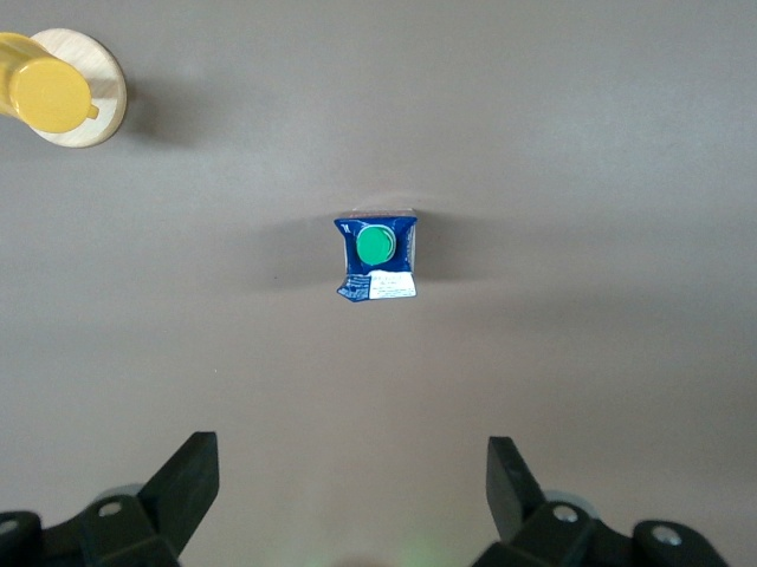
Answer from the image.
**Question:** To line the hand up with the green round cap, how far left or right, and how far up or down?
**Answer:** Right 5 mm, then up 82 mm

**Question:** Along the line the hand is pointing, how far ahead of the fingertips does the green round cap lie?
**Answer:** 220 mm

